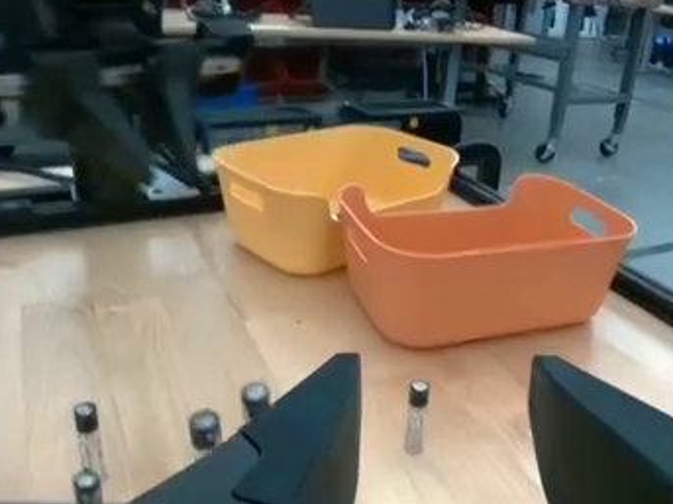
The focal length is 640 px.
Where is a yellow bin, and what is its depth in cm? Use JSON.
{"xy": [287, 173], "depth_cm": 61.6}
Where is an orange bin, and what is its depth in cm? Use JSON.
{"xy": [487, 271], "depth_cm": 42.1}
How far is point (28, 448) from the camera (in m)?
0.331
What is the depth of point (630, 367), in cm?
43.9
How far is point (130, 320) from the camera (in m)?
0.447
